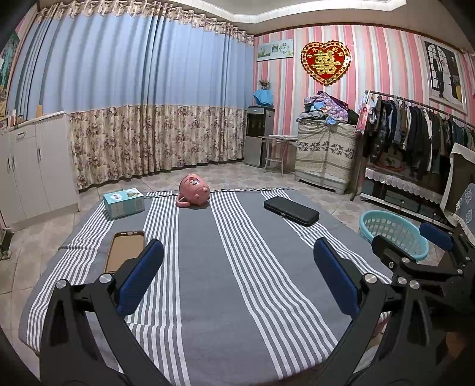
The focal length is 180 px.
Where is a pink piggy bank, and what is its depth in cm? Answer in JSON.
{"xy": [193, 189], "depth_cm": 49.6}
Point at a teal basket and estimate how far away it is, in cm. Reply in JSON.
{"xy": [375, 223], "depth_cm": 47.4}
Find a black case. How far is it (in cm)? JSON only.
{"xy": [292, 210], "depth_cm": 48.2}
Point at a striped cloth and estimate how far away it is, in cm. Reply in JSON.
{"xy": [238, 304], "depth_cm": 22.1}
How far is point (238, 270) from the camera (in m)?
0.292
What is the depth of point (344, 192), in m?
2.080
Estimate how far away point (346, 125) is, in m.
1.797
